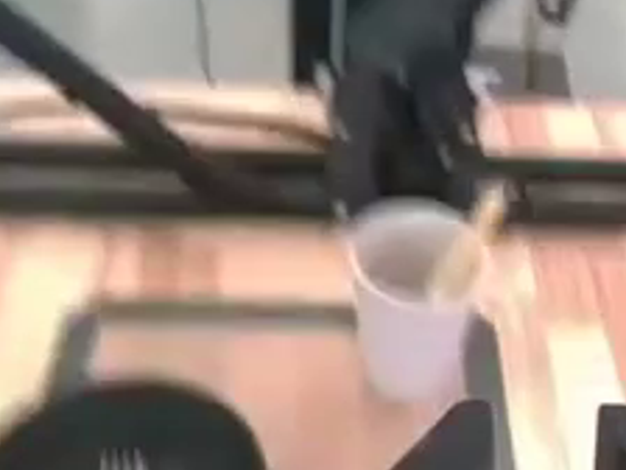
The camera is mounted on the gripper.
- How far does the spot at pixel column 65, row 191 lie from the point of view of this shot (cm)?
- 73.0 cm
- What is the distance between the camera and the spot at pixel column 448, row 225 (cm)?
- 55.9 cm
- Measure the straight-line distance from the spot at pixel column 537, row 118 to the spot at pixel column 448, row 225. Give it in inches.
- 12.4 in
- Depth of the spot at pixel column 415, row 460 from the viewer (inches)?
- 3.3 in
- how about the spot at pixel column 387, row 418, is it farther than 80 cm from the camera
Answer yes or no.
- No
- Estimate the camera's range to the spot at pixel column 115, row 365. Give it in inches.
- 24.4 in
